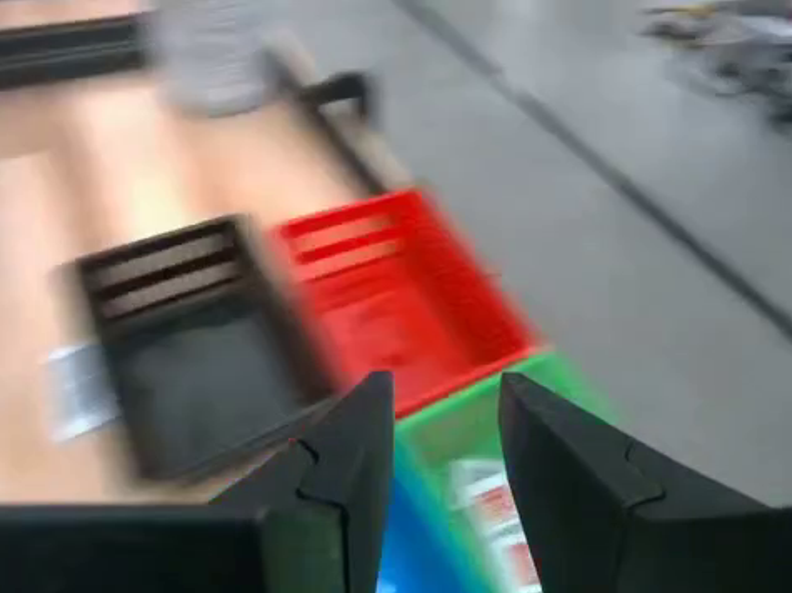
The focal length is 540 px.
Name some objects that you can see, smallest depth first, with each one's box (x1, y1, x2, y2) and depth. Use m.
- red and white packet: [465, 473, 520, 536]; 0.297 m
- clear plastic packet: [48, 343, 118, 441]; 0.325 m
- black plastic bin: [77, 217, 337, 480]; 0.347 m
- red plastic bin: [277, 190, 535, 416]; 0.406 m

